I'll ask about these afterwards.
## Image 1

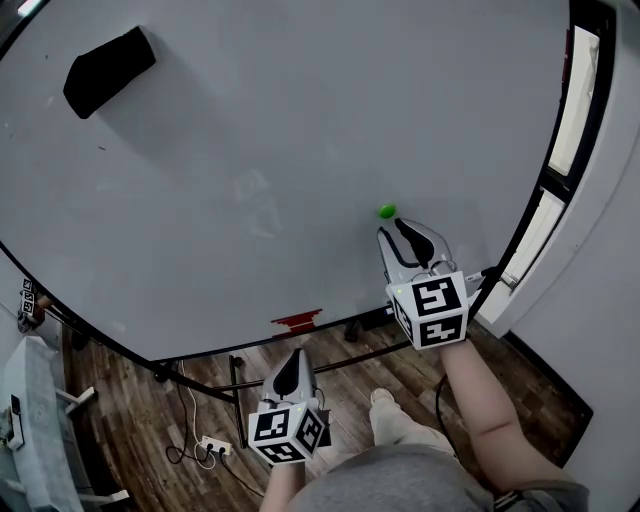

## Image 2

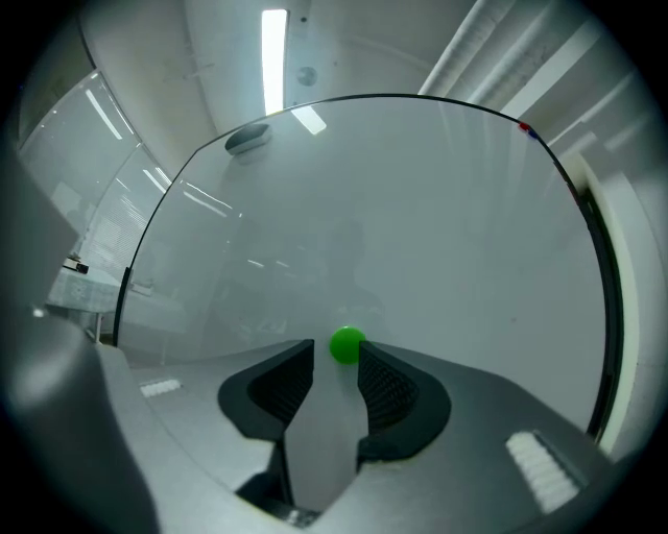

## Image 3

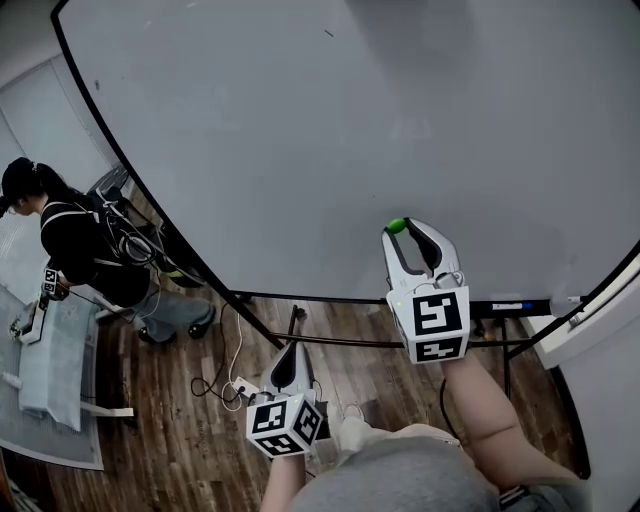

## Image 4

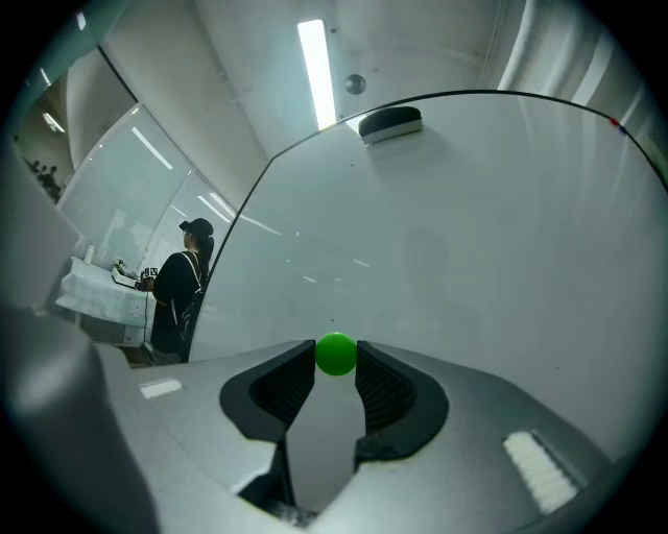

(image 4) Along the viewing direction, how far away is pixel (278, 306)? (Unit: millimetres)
206 mm.

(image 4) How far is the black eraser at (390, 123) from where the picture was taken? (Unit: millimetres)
207 mm.

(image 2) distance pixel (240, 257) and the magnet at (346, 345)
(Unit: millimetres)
159 mm.

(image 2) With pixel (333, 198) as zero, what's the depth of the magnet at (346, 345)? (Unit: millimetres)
-51 mm.

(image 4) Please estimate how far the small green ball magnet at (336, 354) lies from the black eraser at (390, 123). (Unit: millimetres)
332 mm.

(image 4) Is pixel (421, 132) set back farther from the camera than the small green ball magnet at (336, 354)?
Yes.

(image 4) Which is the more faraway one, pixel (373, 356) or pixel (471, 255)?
Pixel (471, 255).

